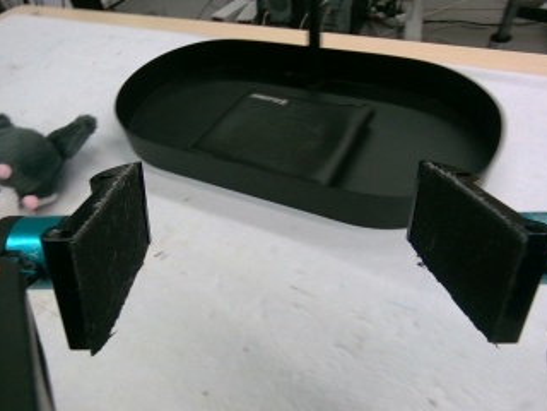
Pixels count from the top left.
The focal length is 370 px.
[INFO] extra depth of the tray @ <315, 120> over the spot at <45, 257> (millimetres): 216
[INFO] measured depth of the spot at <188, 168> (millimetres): 267
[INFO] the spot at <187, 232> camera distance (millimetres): 241
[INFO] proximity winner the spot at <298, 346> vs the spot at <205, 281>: spot at <298, 346>
